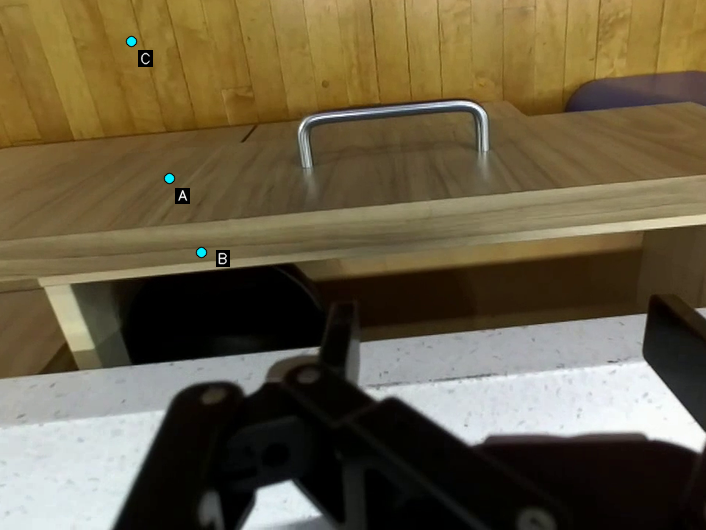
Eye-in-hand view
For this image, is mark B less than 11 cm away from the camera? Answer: no
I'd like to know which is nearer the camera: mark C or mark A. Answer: mark A
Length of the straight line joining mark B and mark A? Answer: roughly 8.6 cm
